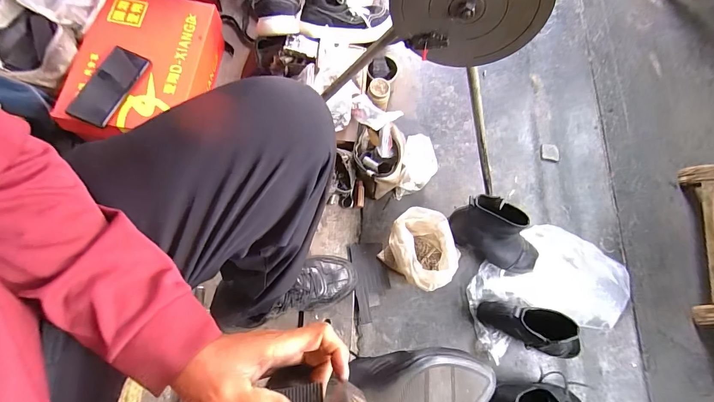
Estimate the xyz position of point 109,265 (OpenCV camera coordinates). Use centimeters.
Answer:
(-19.9, 5.2, 27.1)

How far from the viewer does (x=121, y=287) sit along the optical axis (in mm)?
275

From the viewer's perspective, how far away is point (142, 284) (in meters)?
0.285

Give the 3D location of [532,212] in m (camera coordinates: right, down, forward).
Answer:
(0.401, 0.027, 0.769)

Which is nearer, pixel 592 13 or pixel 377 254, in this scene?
pixel 377 254

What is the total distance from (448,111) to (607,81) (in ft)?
1.421

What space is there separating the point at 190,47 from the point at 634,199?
1028 mm

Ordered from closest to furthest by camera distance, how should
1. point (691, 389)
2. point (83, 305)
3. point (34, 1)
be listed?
point (83, 305) < point (34, 1) < point (691, 389)

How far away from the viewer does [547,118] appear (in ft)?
2.750

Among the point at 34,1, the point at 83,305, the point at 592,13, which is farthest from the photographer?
the point at 592,13

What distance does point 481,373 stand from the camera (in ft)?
1.085

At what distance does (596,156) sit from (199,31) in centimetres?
92.6

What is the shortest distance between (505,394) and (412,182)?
1.391 ft

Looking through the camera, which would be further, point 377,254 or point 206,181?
point 377,254

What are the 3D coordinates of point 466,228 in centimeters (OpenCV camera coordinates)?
(21.8, 5.5, 67.1)

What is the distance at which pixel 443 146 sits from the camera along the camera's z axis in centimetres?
79.3

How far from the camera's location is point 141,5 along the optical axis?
0.662 meters

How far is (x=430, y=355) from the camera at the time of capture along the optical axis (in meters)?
0.321

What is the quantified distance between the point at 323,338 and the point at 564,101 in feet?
2.861

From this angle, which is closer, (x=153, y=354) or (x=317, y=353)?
(x=153, y=354)

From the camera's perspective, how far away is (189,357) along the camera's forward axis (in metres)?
0.273

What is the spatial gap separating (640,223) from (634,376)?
0.329m

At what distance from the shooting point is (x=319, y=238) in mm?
712
